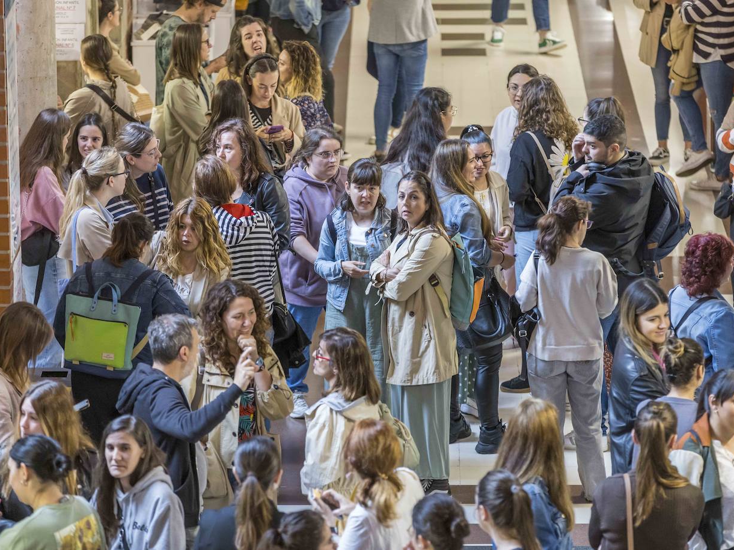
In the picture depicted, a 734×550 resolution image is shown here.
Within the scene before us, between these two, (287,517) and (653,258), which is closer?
(287,517)

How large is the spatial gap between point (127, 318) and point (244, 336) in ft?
2.33

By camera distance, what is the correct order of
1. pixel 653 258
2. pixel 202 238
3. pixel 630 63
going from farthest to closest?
pixel 630 63, pixel 653 258, pixel 202 238

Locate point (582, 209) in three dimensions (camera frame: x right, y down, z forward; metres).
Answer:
(1.00, -0.30, 10.91)

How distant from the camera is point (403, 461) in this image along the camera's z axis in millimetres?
9640

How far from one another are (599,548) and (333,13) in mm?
13623

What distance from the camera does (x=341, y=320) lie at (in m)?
12.2

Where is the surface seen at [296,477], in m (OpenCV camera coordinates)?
(-0.37, 1.06, 12.42)

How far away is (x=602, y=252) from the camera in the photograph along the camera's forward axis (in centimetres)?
1249

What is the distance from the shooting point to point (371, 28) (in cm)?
2020

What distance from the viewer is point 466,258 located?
11358 millimetres

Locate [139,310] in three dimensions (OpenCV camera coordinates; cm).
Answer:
(-99, 15, 1023)

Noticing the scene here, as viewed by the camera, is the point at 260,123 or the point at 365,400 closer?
the point at 365,400

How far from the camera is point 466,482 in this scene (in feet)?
40.1

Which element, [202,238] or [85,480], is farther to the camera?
[202,238]

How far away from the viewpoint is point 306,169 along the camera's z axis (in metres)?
13.3

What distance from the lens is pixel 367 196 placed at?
1177 cm

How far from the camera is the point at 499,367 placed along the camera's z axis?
42.1ft

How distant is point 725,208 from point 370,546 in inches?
316

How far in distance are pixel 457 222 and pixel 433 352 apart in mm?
1035

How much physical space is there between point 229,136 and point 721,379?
182 inches

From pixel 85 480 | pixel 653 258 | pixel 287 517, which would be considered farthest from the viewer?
pixel 653 258

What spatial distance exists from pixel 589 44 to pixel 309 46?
11.3 m
